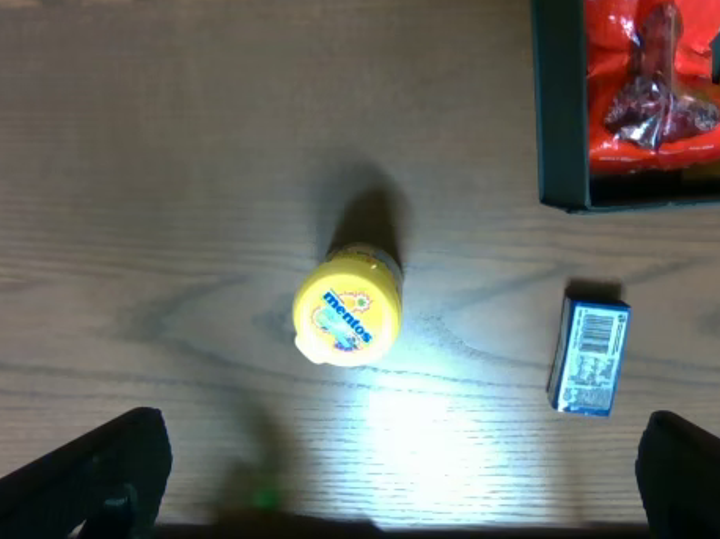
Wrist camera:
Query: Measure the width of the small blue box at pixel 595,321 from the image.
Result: 4.0cm.
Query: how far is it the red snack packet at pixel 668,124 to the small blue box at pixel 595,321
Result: 12.6cm.
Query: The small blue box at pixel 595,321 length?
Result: 7.7cm.
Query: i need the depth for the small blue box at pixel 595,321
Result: 32.8cm.
